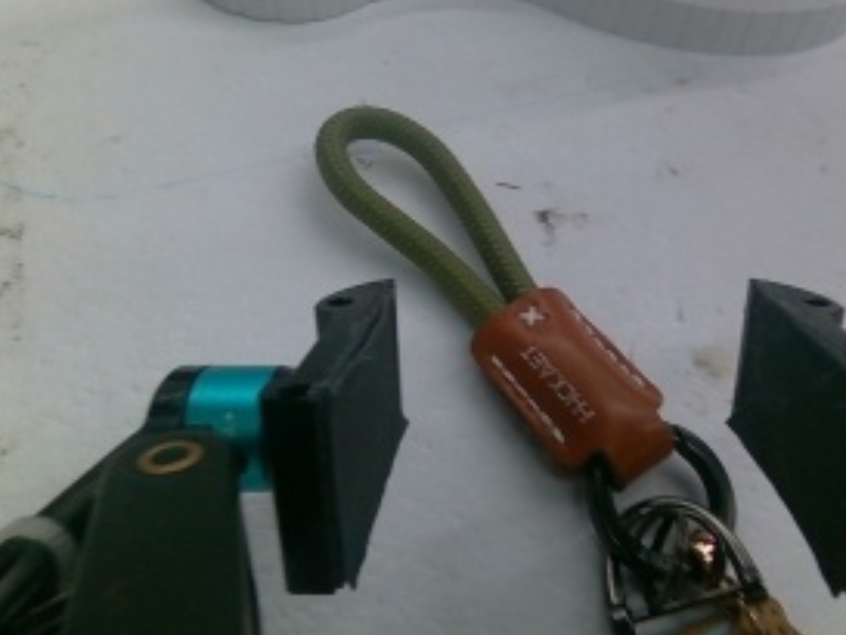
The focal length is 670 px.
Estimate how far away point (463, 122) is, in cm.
17.6
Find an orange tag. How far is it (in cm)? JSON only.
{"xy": [587, 401], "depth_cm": 11.7}
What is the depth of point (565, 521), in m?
0.118
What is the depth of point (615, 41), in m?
0.209
